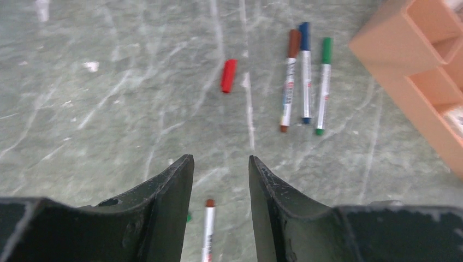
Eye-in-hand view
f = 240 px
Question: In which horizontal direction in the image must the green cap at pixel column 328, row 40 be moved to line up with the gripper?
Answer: left

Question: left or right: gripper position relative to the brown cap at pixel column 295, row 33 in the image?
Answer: left

